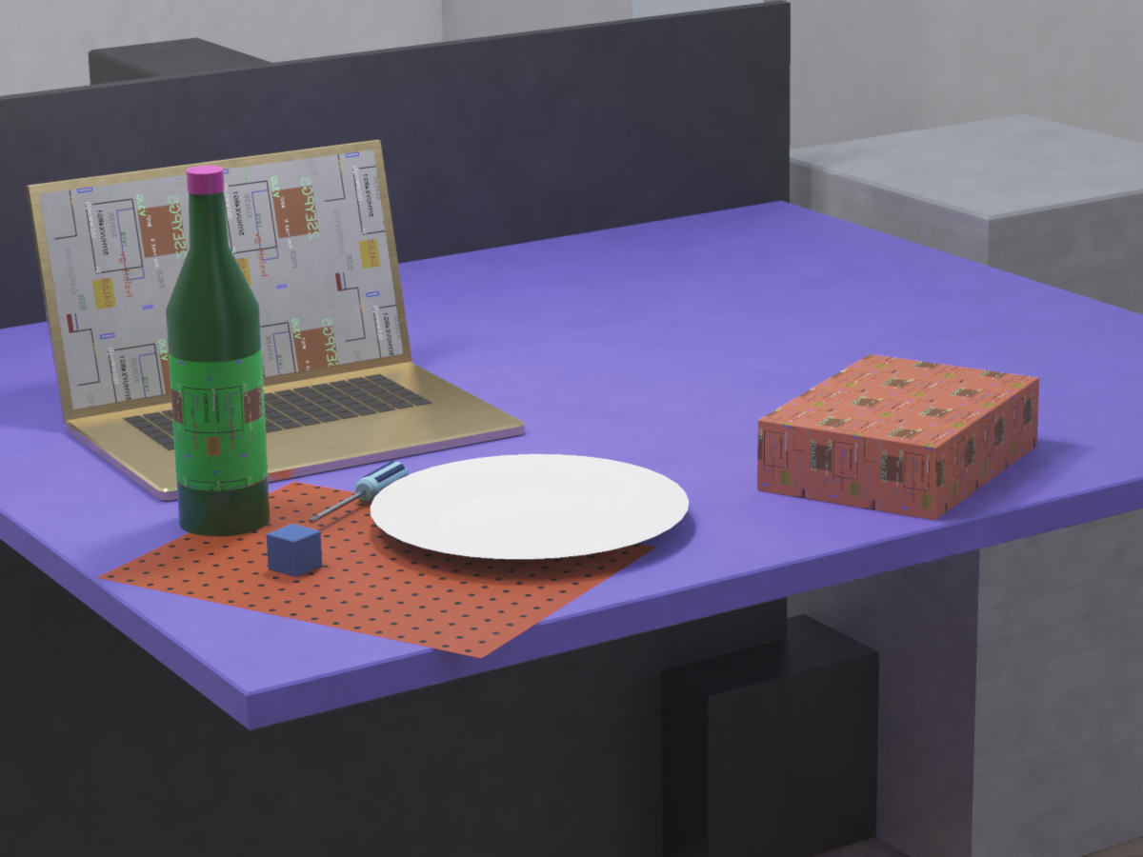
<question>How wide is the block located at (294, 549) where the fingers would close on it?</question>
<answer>roughly 0.04 m</answer>
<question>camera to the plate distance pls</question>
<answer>roughly 2.43 m</answer>
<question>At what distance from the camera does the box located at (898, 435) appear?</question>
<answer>roughly 2.41 m</answer>
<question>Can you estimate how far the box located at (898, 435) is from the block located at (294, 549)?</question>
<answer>roughly 0.51 m</answer>
